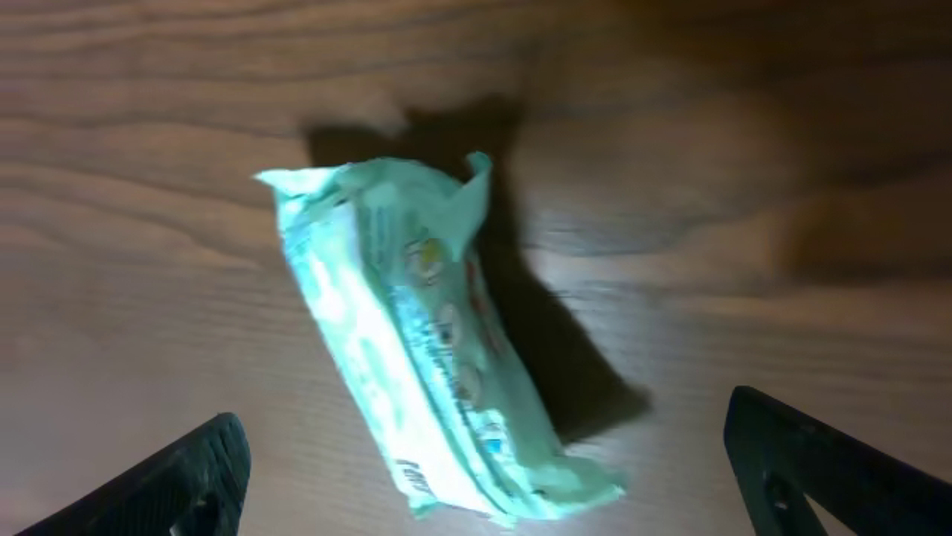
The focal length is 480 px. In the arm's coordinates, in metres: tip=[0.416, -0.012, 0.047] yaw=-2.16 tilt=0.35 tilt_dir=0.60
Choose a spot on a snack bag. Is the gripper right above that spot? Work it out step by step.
Snack bag: pixel (378, 216)
Where the gripper would land: (533, 327)
Offset right in the image ≈ -0.031 m
Offset up in the image ≈ 0.039 m
Image right, in the arm's axes = (cos(yaw), sin(yaw)) = (cos(-2.16), sin(-2.16)) = (-0.556, -0.831)
Image up, in the arm's axes = (-sin(yaw), cos(yaw)) = (0.831, -0.556)
Move = offset right · image right + offset up · image up = -0.031 · (-0.556, -0.831) + 0.039 · (0.831, -0.556) = (0.050, 0.004) m
Target = tip + move = (0.416, -0.012) + (0.050, 0.004) = (0.466, -0.008) m
Distance to move = √(0.050² + 0.004²) = 0.050 m
Lined up (within 0.02 m)? 0.050 ≥ 0.02, so no
